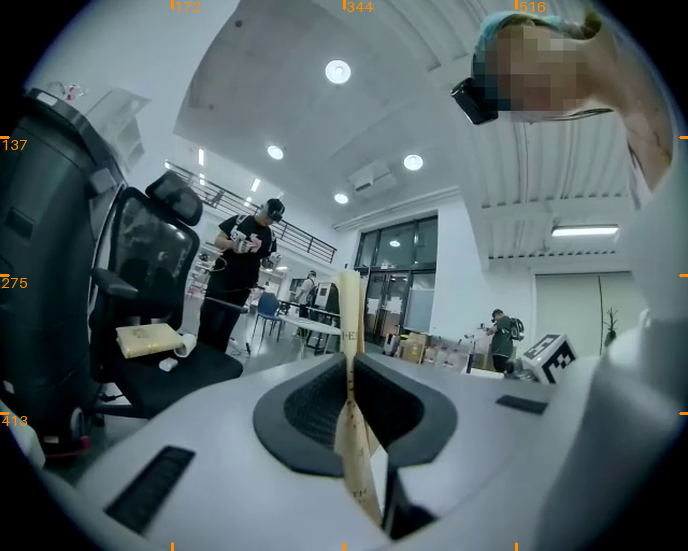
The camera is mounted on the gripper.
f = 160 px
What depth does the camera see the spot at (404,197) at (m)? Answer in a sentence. I'd estimate 5.05 m.
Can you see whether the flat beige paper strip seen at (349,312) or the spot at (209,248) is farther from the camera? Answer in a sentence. The spot at (209,248) is the more distant one.
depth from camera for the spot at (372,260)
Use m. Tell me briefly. Approximately 6.03 m.
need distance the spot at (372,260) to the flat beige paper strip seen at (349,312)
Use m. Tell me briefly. approx 6.04 m
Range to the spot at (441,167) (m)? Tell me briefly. Around 3.78 m.
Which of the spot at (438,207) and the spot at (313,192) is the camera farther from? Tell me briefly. Looks like the spot at (313,192).
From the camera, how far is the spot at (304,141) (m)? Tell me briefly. Looks like 4.05 m.
